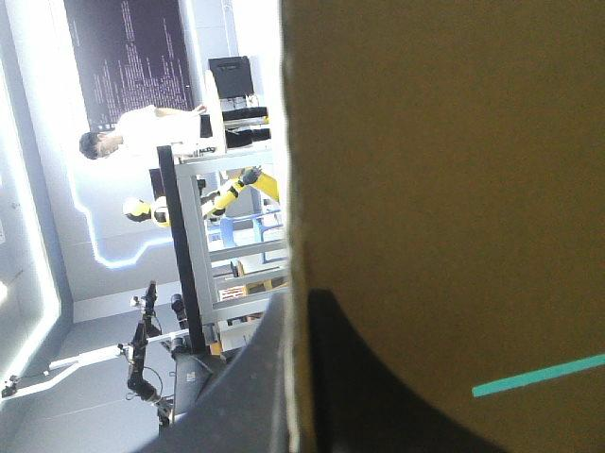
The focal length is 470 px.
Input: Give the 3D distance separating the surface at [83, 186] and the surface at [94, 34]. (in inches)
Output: 66.8
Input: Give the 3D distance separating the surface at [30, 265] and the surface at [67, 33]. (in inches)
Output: 99.9
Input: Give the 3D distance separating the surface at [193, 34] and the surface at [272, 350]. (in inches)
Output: 222.1
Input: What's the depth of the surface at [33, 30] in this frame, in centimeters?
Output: 498.3
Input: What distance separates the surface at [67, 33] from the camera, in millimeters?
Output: 5021
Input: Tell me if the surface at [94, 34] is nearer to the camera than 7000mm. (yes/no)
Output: Yes
